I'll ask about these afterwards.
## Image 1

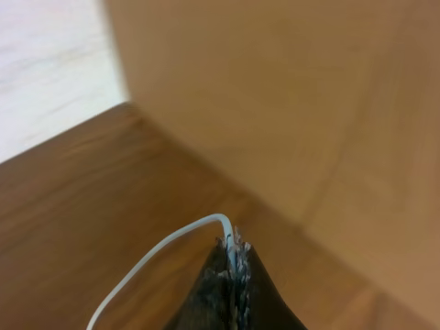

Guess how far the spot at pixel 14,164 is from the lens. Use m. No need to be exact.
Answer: 0.47 m
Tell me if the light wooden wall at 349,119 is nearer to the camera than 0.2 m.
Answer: no
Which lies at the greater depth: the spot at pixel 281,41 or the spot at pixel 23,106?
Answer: the spot at pixel 23,106
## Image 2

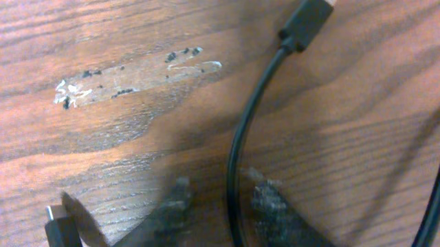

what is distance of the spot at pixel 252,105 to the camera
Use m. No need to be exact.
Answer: 0.10 m
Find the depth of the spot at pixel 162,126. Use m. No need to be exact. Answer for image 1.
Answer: 0.54 m
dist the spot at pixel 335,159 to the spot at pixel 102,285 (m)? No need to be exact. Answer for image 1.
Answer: 0.30 m
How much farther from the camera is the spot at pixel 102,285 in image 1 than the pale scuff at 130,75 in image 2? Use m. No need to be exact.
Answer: 0.25 m
